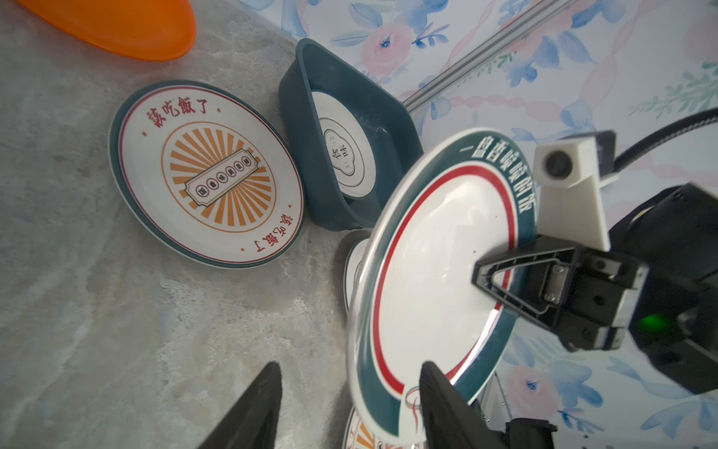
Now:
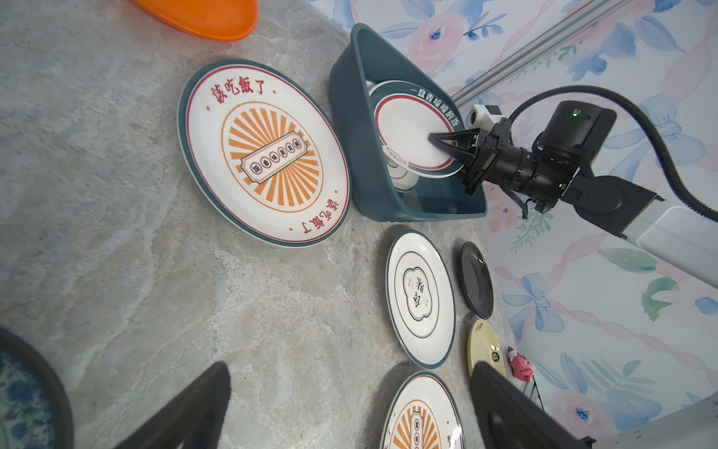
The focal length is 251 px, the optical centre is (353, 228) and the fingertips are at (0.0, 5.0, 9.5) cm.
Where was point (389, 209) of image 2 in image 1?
[344, 218]
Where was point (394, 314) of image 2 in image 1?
[352, 319]
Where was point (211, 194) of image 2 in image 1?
[152, 225]
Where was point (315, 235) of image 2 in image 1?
[269, 252]
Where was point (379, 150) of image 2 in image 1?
[328, 162]
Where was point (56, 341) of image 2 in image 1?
out of view
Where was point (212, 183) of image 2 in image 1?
[152, 211]
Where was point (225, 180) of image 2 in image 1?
[166, 207]
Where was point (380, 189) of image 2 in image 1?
[333, 200]
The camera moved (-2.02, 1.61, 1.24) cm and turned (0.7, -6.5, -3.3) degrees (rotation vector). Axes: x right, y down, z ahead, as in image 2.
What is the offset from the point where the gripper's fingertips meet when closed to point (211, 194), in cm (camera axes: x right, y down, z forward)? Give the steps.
In image 1: (152, 225)
Lens distortion: small, but non-square pixels can throw off triangulation
Estimated depth ≈ 19.2 cm
Right of the camera ≈ -10.8 cm
Down from the camera ≈ -2.4 cm
From the fingertips = (right, down, depth) − fingertips = (-10.8, -2.4, 19.2) − (0.0, 5.0, 9.5) = (-10.8, -7.4, 9.7) cm
Between the fingers? no
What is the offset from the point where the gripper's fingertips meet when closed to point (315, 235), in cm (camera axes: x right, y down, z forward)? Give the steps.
In image 1: (269, 252)
Lens distortion: small
Corrected for the turn = (269, 252) rotated by (-0.7, 6.5, 3.3) degrees = (298, 250)
Disparity in x = 298 − 315 = -17 px
Pixels from centre = 298 − 353 = -55 px
Depth = (focal length × move right − pixels from centre × move ahead) / disparity = (251 × (-2.02) − (-55) × 1.24) / (-17) = (-507.02 − (-68.2)) / (-17) = -438.82 / (-17) = 25.8 cm
Right of the camera = (x − centre x) × depth / focal length = (315 − 353) × 25.8 / 251 = -3.9 cm
Down from the camera = (y − centre y) × depth / focal length = (235 − 228) × 25.8 / 251 = 0.7 cm
From the fingertips = (right, down, depth) − fingertips = (-3.9, 0.7, 25.8) − (0.0, 5.0, 9.5) = (-3.9, -4.3, 16.3) cm
Between the fingers? no
